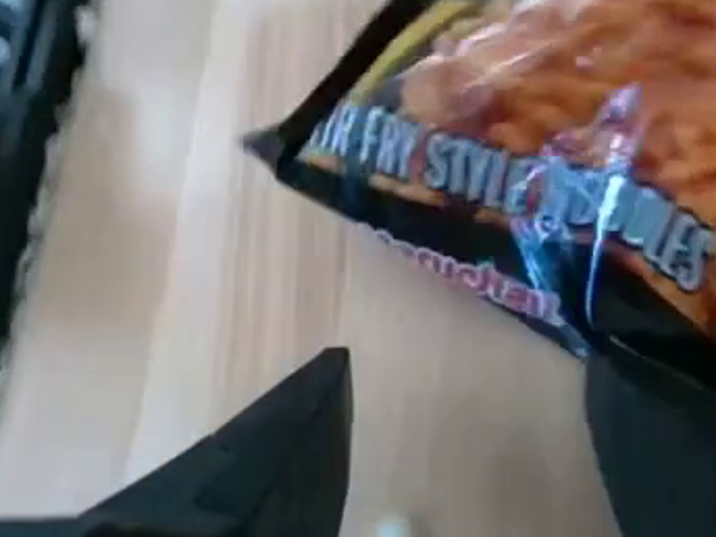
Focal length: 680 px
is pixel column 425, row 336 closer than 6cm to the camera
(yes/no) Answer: no
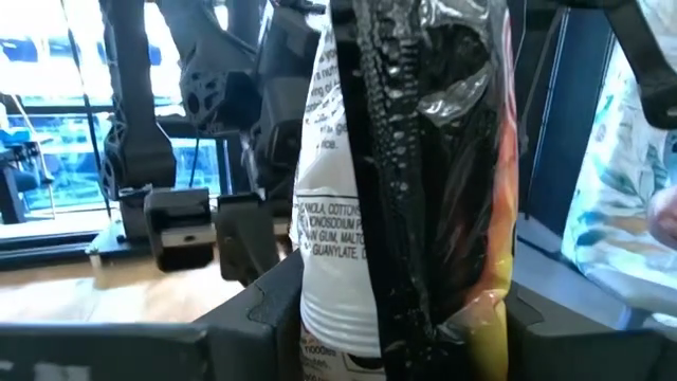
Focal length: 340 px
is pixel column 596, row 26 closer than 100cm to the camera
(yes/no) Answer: no
